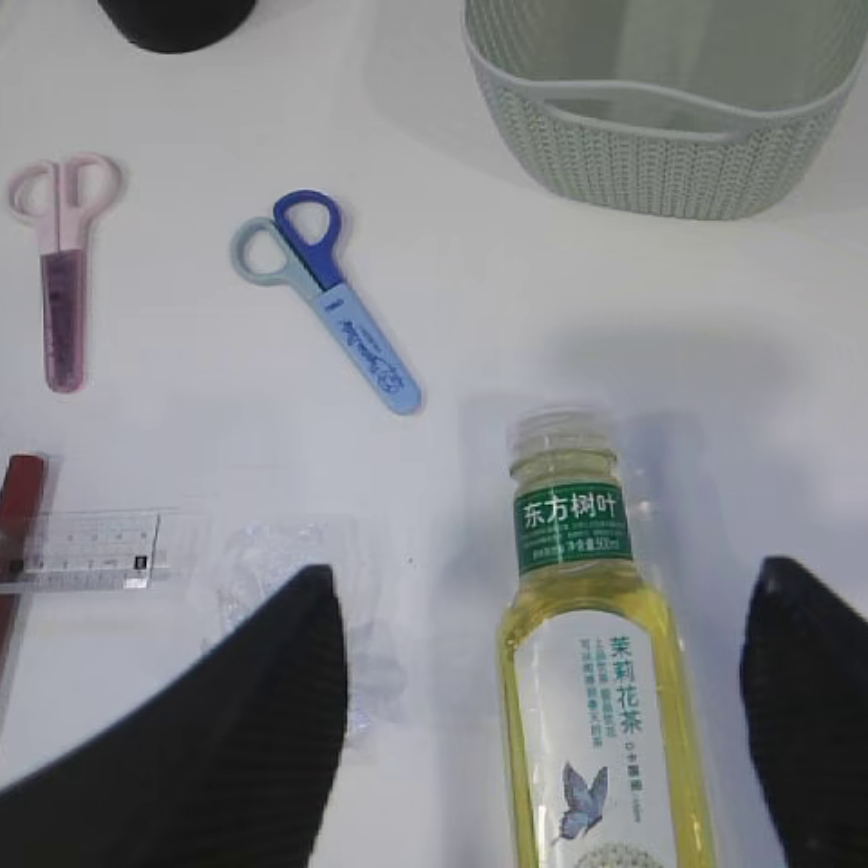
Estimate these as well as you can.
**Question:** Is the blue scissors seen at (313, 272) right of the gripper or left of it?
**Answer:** Confirmed: left.

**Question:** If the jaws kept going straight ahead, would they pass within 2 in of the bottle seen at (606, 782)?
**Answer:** No.

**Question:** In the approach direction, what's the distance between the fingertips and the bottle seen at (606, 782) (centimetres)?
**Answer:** The bottle seen at (606, 782): 9.1 cm.

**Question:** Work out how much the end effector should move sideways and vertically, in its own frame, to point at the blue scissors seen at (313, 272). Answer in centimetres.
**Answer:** It's 9.5 cm left and 3.9 cm down in the gripper's frame.

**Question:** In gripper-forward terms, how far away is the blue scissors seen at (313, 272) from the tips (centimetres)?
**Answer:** Around 28.8 cm to go.

